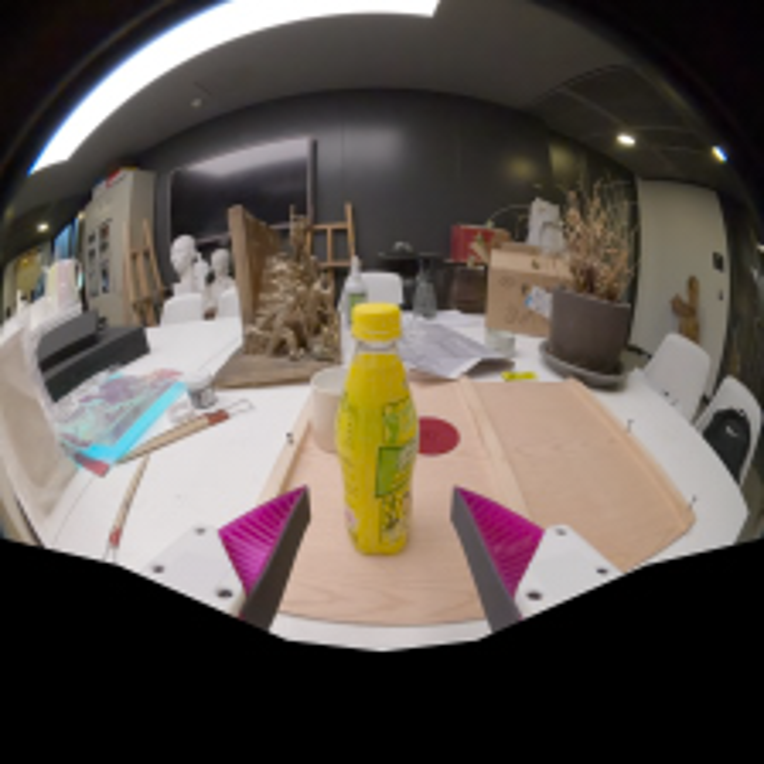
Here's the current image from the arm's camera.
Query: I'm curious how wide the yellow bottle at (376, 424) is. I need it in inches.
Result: Around 2.2 inches across.
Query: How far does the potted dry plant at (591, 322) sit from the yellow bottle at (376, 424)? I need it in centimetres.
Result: Close to 60.5 centimetres.
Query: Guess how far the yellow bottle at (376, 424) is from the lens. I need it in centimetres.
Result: Looks like 19.0 centimetres.
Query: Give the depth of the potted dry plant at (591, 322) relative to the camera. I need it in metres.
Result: Close to 0.535 metres.
